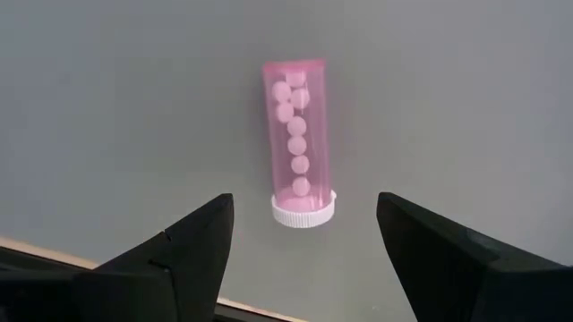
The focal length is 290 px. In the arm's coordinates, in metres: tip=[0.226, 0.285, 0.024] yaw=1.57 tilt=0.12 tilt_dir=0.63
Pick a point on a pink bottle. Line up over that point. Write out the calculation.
Pink bottle: at (305, 196)
Where the gripper would land: (308, 189)
Error right in the picture ≈ -0.002 m
Error up in the picture ≈ -0.003 m
Picture right, in the arm's axes = (cos(yaw), sin(yaw)) = (cos(1.57), sin(1.57)) = (0.001, 1.000)
Picture up, in the arm's axes = (-sin(yaw), cos(yaw)) = (-1.000, 0.001)
Move = error right × picture right + error up × picture up = -0.002 × (0.001, 1.000) + (-0.003) × (-1.000, 0.001) = (0.003, -0.002) m
Goal = tip + move = (0.226, 0.285) + (0.003, -0.002) = (0.229, 0.283) m
Distance to move = √(0.003² + (-0.002)²) = 0.004 m
Lined up before moving (within 0.02 m)? 0.004 < 0.02, so yes
